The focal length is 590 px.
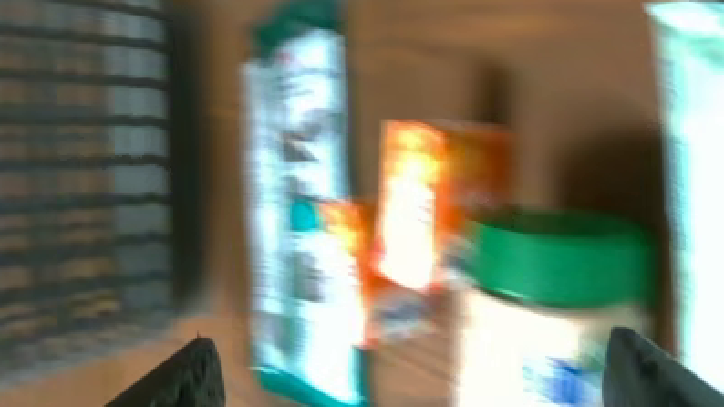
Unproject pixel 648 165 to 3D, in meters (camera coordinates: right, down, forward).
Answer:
(0.112, -0.015, 0.223)

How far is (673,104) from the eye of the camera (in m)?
0.192

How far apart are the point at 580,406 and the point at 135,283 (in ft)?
1.504

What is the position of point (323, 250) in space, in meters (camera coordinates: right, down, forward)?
(-0.024, 0.031, 0.401)

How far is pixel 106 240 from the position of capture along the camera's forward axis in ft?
1.779

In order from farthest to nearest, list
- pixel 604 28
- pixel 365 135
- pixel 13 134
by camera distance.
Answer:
pixel 13 134
pixel 365 135
pixel 604 28

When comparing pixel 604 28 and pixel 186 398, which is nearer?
pixel 186 398

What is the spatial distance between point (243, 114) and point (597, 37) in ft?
1.145

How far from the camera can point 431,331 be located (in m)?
0.338

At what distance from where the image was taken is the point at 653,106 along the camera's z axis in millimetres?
220

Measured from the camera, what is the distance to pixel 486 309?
8.29 inches

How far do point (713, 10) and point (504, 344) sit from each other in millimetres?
133

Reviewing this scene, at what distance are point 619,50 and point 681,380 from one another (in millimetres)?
189

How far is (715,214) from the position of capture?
0.602 feet

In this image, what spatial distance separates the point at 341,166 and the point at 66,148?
0.272 metres

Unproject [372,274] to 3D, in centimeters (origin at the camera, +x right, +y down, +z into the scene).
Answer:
(0.6, 3.7, 31.2)

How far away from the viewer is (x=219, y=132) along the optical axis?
0.567 m

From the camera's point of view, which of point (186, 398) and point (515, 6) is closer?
point (186, 398)

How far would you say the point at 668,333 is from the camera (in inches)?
8.81

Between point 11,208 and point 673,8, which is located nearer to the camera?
point 673,8

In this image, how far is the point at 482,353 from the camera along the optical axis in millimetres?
213

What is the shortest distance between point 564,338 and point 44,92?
47.3 centimetres

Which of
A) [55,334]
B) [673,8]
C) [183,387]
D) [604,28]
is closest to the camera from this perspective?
[183,387]
